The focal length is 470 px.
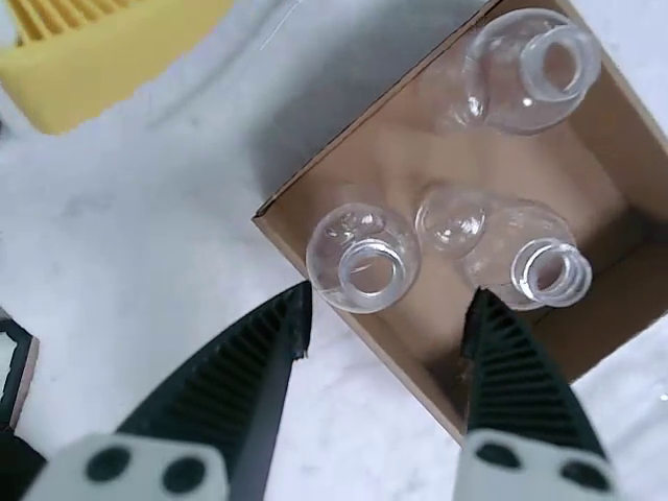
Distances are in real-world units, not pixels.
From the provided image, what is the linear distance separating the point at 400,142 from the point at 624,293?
13.6cm

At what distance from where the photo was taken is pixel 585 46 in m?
0.139

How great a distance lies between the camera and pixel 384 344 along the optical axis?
218 millimetres

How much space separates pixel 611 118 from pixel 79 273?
27.2cm

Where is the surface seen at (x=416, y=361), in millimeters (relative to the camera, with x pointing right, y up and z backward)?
(49, -65, -262)

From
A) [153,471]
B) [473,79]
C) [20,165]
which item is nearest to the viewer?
[153,471]

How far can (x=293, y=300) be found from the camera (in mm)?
131

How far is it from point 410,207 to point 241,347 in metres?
0.162

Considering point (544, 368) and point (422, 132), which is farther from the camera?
point (422, 132)

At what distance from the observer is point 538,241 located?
0.153 m

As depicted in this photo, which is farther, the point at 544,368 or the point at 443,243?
the point at 443,243

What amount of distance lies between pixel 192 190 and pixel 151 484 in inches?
7.71

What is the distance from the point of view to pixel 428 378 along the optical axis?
10.01 inches

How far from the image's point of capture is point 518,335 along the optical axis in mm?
111

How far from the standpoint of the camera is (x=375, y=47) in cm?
24.3

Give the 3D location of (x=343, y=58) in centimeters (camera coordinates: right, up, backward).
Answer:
(0.8, 9.4, -24.2)

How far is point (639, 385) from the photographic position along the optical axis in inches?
10.86
